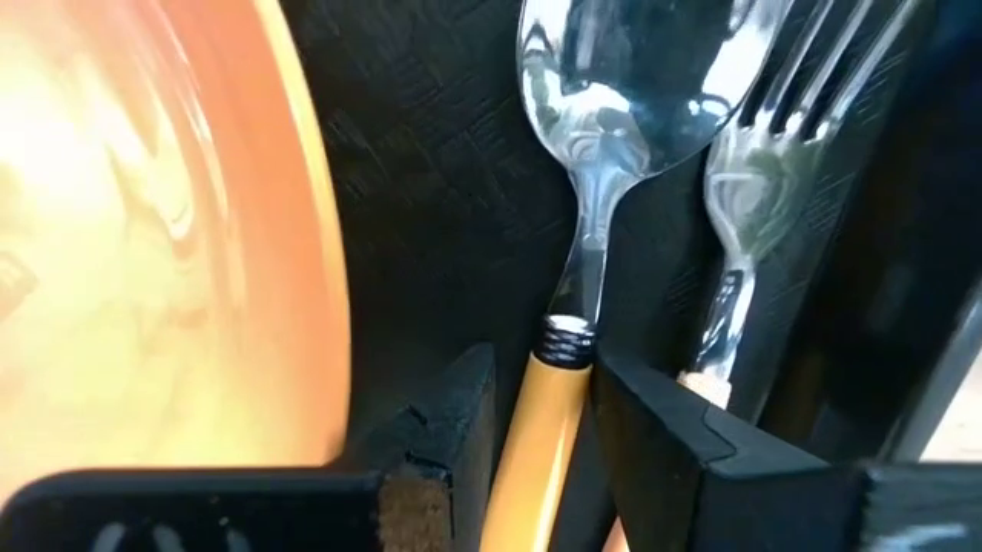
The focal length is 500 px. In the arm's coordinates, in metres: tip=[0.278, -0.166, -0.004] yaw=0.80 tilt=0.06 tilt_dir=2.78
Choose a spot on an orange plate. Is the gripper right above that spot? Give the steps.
Orange plate: at (154, 230)
Where the gripper would land: (549, 362)
Offset right in the image ≈ -0.077 m
Offset up in the image ≈ 0.031 m
Image right, in the arm's axes = (cos(yaw), sin(yaw)) = (cos(0.80), sin(0.80)) = (0.697, 0.717)
Image up, in the arm's axes = (-sin(yaw), cos(yaw)) = (-0.717, 0.697)
Move = offset right × image right + offset up × image up = -0.077 × (0.697, 0.717) + 0.031 × (-0.717, 0.697) = (-0.076, -0.034) m
New position = tip + move = (0.278, -0.166) + (-0.076, -0.034) = (0.202, -0.200) m
Length of the move = √((-0.076)² + (-0.034)²) = 0.083 m
Lined up (within 0.02 m)? 0.083 ≥ 0.02, so no
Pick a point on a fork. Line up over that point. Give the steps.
Fork: at (761, 183)
Where the gripper would land: (549, 362)
Offset right in the image ≈ 0.040 m
Offset up in the image ≈ 0.040 m
Image right, in the arm's axes = (cos(yaw), sin(yaw)) = (cos(0.80), sin(0.80)) = (0.697, 0.717)
Image up, in the arm's axes = (-sin(yaw), cos(yaw)) = (-0.717, 0.697)
Move = offset right × image right + offset up × image up = 0.040 × (0.697, 0.717) + 0.040 × (-0.717, 0.697) = (-0.001, 0.057) m
New position = tip + move = (0.278, -0.166) + (-0.001, 0.057) = (0.277, -0.109) m
Length of the move = √((-0.001)² + 0.057²) = 0.057 m
Lined up before the move (within 0.02 m)? 0.057 ≥ 0.02, so no
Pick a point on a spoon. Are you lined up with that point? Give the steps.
Spoon: at (576, 183)
Where the gripper would land: (549, 362)
Offset right in the image ≈ 0.003 m
Offset up in the image ≈ 0.040 m
Image right, in the arm's axes = (cos(yaw), sin(yaw)) = (cos(0.80), sin(0.80)) = (0.697, 0.717)
Image up, in the arm's axes = (-sin(yaw), cos(yaw)) = (-0.717, 0.697)
Move = offset right × image right + offset up × image up = 0.003 × (0.697, 0.717) + 0.040 × (-0.717, 0.697) = (-0.027, 0.030) m
New position = tip + move = (0.278, -0.166) + (-0.027, 0.030) = (0.251, -0.136) m
Length of the move = √((-0.027)² + 0.030²) = 0.040 m
Lined up (within 0.02 m)? 0.040 ≥ 0.02, so no
